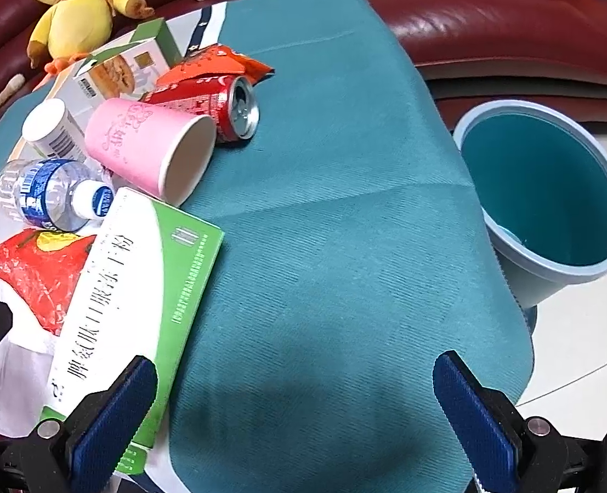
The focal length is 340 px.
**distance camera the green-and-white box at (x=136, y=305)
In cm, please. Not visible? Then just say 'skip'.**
16.9

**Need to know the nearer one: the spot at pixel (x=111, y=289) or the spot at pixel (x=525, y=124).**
spot at pixel (x=111, y=289)

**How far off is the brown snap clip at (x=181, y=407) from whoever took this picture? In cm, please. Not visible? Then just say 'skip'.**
skip

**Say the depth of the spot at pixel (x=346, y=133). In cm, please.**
25.7

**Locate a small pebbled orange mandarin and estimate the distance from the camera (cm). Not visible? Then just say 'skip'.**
skip

